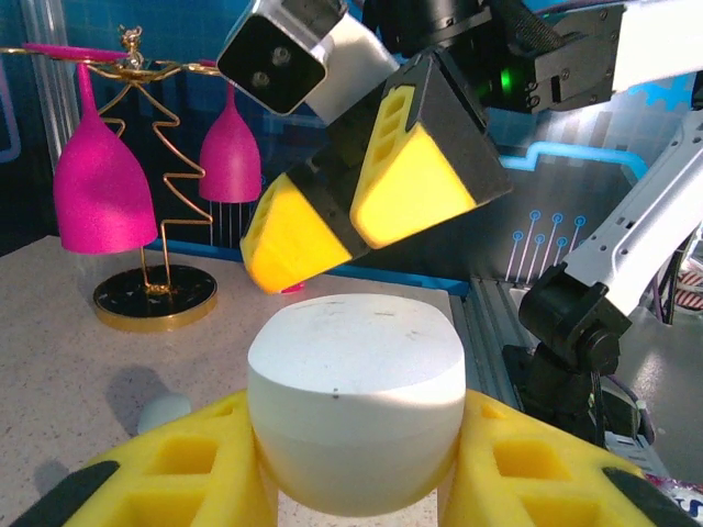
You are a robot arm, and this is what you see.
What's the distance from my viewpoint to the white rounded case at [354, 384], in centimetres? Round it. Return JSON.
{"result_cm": 7}
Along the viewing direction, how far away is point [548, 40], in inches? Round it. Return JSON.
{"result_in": 10}
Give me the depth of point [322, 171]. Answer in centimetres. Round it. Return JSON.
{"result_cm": 24}
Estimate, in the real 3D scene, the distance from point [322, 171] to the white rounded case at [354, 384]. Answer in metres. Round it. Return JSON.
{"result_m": 0.18}
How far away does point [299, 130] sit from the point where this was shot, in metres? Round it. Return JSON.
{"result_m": 0.69}
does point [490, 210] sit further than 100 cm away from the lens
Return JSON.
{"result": false}
